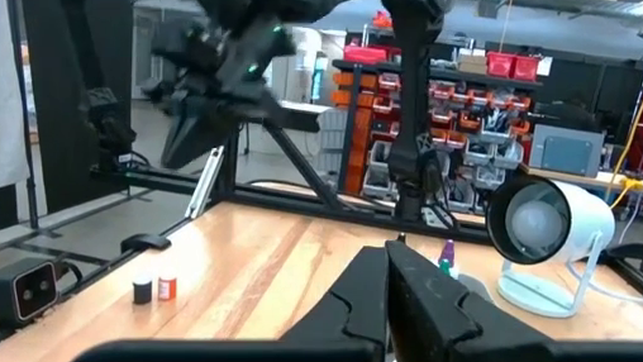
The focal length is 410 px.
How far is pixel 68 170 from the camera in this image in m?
2.639

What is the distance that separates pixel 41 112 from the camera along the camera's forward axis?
2400 millimetres

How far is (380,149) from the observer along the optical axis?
8.444 ft

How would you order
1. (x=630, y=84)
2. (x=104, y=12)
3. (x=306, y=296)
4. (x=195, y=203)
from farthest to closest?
(x=630, y=84) → (x=104, y=12) → (x=195, y=203) → (x=306, y=296)

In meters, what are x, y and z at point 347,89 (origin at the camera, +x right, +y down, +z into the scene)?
(0.177, -0.610, 2.743)

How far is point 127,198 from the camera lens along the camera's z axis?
311.9 cm

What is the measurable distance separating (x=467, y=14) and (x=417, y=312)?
4861 mm

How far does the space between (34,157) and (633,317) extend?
110.31 inches

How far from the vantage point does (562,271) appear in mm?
642

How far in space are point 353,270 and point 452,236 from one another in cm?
70.4

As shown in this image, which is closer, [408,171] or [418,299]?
[418,299]

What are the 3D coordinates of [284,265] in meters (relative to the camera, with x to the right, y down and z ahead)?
(-0.051, 0.117, 0.571)

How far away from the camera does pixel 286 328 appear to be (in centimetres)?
43.2

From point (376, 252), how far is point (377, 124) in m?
2.546

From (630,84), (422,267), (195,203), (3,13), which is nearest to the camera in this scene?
(422,267)

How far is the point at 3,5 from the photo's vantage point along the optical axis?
212.8 cm

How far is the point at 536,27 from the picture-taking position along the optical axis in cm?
413.0

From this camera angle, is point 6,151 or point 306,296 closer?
point 306,296

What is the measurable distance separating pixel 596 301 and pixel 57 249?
95.34 inches

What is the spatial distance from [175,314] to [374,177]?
7.200 ft

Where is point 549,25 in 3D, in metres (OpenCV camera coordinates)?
(2.351, -1.595, 4.092)

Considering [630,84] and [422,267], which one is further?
[630,84]

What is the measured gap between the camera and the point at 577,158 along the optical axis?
210.3cm
